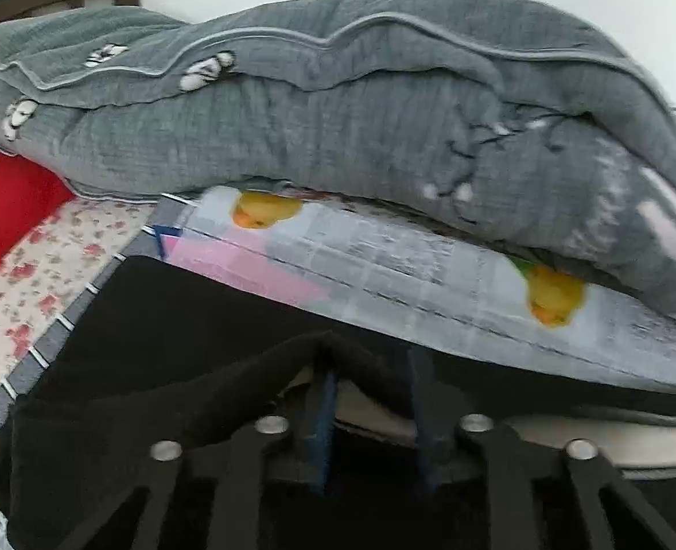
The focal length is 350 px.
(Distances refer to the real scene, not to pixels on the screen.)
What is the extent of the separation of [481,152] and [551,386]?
0.573 feet

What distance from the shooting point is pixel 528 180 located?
0.720ft

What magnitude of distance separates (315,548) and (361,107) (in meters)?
0.305

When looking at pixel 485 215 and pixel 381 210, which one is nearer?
pixel 485 215

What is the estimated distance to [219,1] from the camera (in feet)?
1.610

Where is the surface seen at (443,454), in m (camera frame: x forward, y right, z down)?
(0.073, 0.024, 0.043)

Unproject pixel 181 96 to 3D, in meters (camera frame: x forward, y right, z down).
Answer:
(0.287, -0.156, -0.170)

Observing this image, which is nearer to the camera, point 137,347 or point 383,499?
point 383,499

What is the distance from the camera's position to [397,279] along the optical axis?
25.0 centimetres

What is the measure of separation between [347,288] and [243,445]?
18.0cm

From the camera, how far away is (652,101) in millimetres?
164

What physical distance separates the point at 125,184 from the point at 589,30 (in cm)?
46.4

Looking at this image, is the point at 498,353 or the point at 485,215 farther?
the point at 485,215

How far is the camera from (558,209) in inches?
8.31

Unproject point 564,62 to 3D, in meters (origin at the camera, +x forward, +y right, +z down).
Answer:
(0.201, 0.176, -0.170)

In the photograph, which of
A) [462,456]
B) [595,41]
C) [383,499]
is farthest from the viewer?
[595,41]

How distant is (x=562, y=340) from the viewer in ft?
0.703

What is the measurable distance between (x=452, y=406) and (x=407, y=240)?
18.9 cm

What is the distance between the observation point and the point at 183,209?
293 millimetres

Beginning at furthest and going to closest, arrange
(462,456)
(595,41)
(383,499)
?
(595,41), (383,499), (462,456)

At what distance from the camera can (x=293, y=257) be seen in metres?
0.262

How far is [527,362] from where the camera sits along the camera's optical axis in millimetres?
210

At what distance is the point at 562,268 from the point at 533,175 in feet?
0.260
